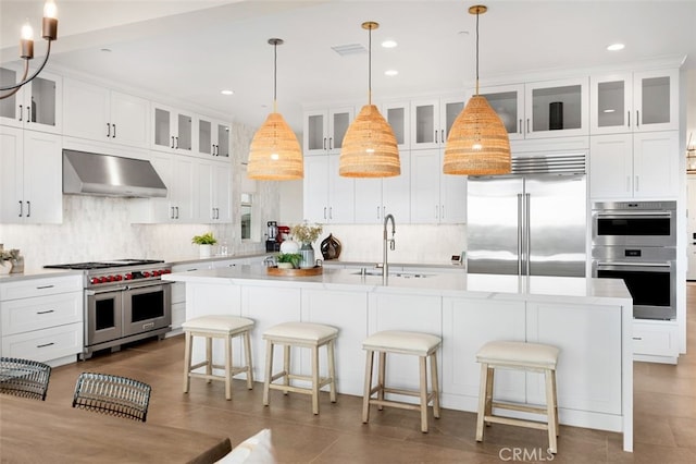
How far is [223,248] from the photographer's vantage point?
7.89m

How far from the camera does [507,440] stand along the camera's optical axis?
334 cm

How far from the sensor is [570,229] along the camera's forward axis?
214 inches

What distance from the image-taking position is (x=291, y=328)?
3922 mm

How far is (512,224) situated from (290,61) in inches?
106

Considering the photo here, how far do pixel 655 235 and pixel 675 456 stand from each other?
271 cm

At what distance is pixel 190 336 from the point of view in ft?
13.9

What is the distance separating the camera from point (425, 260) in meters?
7.01

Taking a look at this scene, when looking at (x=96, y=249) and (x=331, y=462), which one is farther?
(x=96, y=249)

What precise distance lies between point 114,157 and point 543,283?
4537mm

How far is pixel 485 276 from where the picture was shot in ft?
14.8

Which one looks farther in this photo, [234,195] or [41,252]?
[234,195]

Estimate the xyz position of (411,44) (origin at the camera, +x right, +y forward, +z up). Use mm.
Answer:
(534, 4688, 1575)

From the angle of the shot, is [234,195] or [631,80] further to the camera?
[234,195]

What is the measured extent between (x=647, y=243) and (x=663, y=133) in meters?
1.06

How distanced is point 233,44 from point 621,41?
3.26 meters

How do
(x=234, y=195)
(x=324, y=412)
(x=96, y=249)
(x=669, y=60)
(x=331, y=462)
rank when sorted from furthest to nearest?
(x=234, y=195) → (x=96, y=249) → (x=669, y=60) → (x=324, y=412) → (x=331, y=462)

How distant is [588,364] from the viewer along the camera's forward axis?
11.6 ft

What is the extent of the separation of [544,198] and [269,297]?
2899mm

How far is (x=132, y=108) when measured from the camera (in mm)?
6188

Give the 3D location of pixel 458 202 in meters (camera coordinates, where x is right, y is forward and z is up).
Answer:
(1.29, 6.50, 0.35)

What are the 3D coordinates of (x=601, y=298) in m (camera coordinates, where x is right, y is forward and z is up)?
(1.48, 3.26, -0.39)

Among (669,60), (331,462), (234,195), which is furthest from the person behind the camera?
(234,195)
